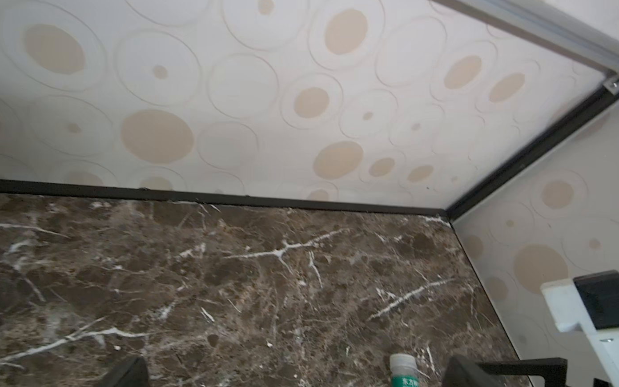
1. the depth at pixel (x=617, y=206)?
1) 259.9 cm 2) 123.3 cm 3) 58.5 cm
3
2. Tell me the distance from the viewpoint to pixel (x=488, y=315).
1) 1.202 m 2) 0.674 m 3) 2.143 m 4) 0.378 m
2
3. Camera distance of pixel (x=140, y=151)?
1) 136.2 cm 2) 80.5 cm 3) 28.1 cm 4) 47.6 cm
4
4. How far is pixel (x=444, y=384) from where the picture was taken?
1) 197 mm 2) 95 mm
2
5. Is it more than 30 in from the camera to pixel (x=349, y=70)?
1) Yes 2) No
2
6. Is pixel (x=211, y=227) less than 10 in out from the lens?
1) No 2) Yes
1
